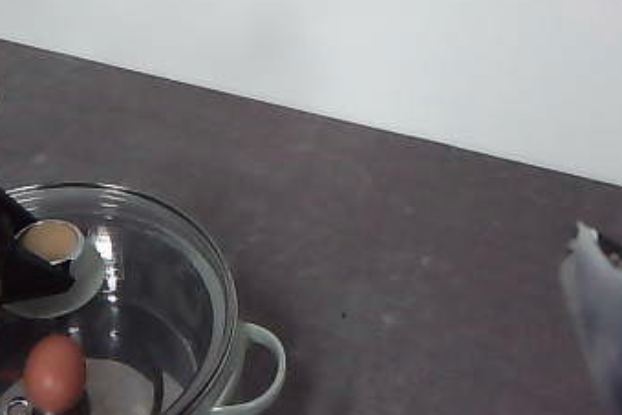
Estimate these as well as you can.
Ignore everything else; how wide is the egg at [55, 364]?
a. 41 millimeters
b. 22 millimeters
a
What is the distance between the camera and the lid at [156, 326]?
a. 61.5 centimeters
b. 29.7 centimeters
a
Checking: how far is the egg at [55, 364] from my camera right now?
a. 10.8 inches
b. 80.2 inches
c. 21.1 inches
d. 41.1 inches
c
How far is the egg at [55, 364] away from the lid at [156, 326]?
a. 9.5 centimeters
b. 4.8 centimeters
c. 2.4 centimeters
a
